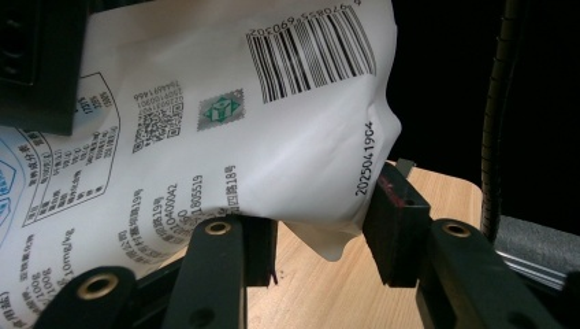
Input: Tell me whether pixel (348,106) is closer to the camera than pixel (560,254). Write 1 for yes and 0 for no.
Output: 1
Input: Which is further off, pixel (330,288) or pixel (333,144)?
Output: My answer is pixel (330,288).
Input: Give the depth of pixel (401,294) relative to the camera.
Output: I'd estimate 0.231 m.
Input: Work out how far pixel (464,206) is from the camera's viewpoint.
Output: I'd say 0.321 m.
